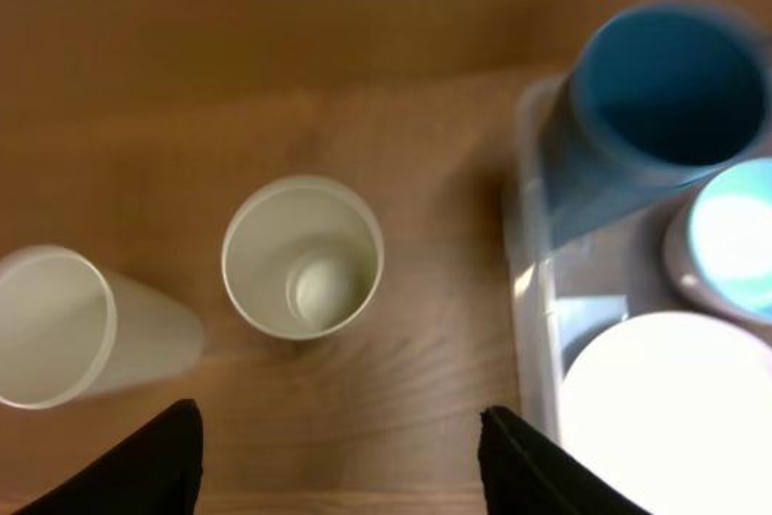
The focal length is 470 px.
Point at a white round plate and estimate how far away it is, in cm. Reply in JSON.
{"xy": [682, 405], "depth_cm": 36.0}
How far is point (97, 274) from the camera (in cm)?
27.5
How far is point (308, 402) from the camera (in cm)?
41.2
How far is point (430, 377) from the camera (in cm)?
40.7
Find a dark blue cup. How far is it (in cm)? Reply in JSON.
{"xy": [659, 115], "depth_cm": 27.3}
